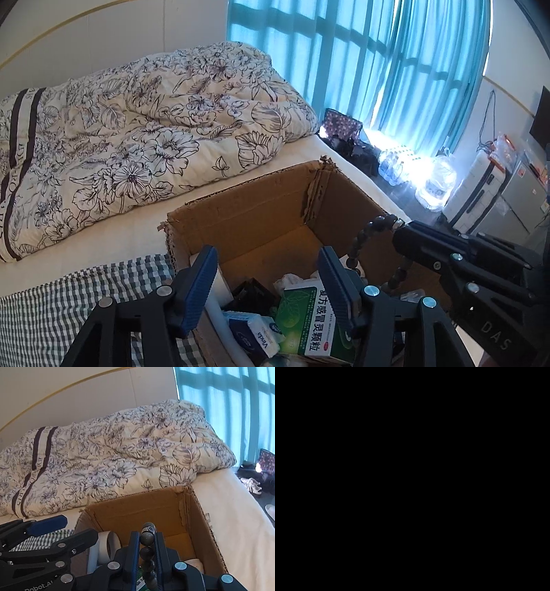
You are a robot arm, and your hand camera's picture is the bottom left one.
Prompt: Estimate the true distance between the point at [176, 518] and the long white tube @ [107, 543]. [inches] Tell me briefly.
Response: They're about 6.1 inches apart.

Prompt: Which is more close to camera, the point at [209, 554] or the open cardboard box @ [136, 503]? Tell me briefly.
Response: The point at [209, 554] is closer to the camera.

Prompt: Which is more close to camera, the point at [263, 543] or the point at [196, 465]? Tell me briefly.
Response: The point at [263, 543] is closest.

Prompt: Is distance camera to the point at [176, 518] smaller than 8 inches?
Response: No

